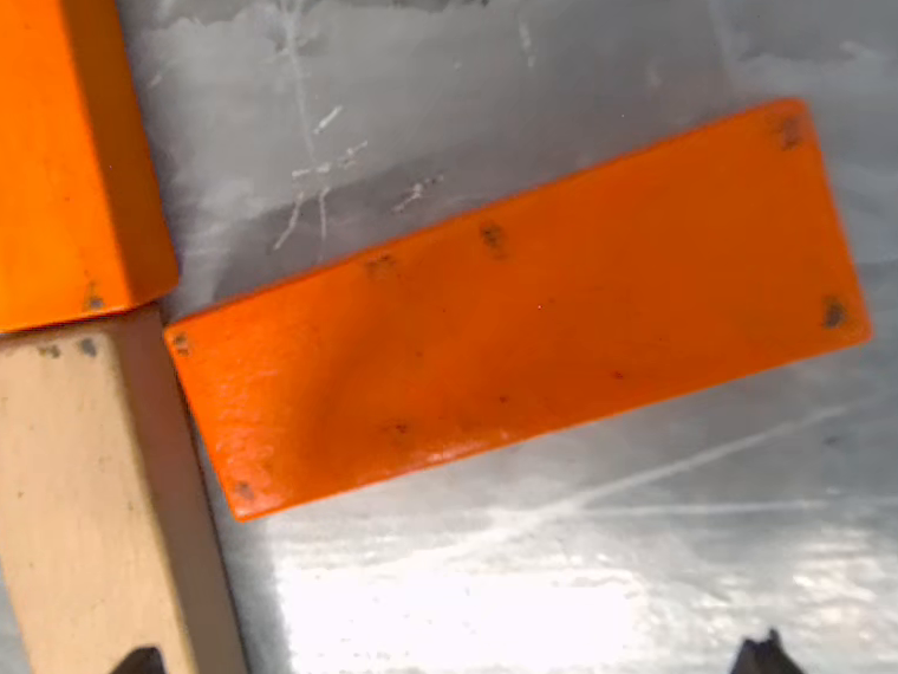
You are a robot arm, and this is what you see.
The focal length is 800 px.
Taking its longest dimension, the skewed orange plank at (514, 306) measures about 9.0 cm.
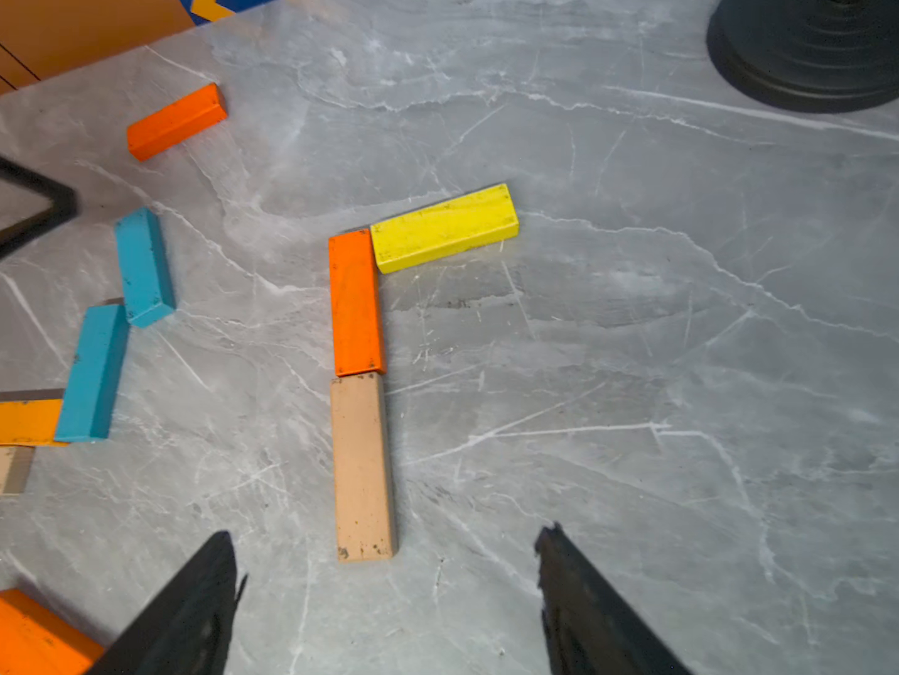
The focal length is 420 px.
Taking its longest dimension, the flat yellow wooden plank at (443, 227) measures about 9.0 cm.
